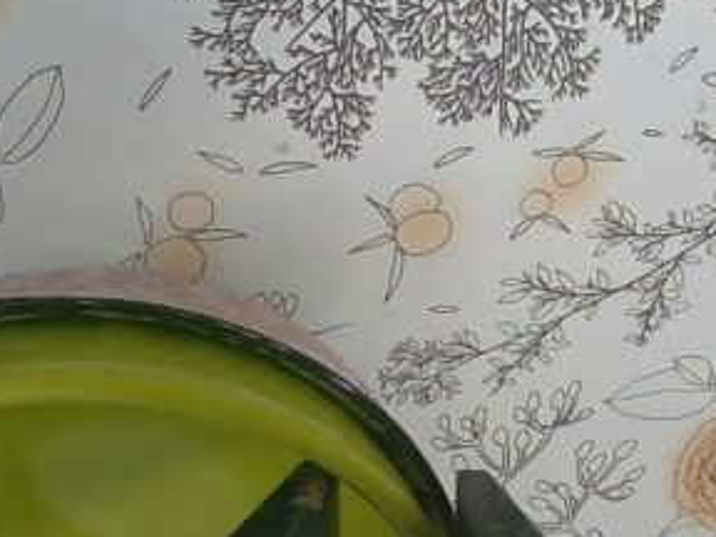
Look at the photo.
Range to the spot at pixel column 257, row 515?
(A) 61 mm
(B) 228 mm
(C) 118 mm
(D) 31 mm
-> C
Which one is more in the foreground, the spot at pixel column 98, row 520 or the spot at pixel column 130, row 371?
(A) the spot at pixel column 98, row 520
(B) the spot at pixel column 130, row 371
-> B
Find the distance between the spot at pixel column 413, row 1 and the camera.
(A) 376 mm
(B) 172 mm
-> B
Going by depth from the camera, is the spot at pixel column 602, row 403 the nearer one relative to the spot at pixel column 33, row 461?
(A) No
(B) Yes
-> A
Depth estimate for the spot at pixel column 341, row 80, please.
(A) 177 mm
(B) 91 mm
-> A
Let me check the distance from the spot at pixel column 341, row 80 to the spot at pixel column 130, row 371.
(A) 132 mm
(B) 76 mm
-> B
